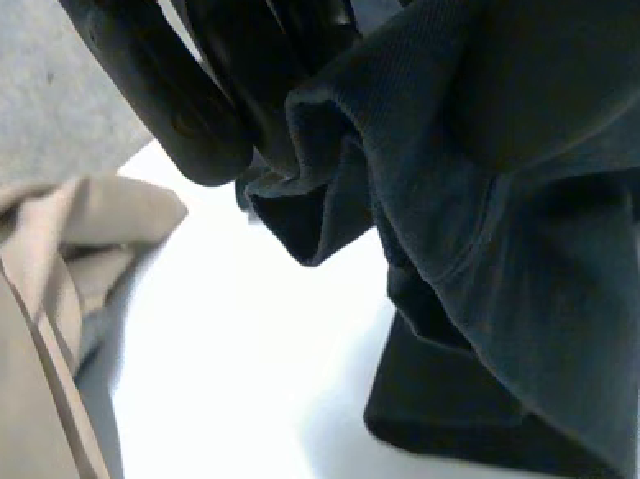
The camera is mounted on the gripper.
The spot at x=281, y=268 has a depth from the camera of 34.9 cm.
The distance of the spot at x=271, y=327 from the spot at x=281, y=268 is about 4.0 cm.
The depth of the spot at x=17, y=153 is 60.4 cm.
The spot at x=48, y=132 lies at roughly 60.8 cm from the camera.
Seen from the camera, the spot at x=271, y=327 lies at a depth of 32.0 cm.
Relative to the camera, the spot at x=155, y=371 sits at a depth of 33.4 cm.
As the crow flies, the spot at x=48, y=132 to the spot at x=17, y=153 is 3.3 cm.
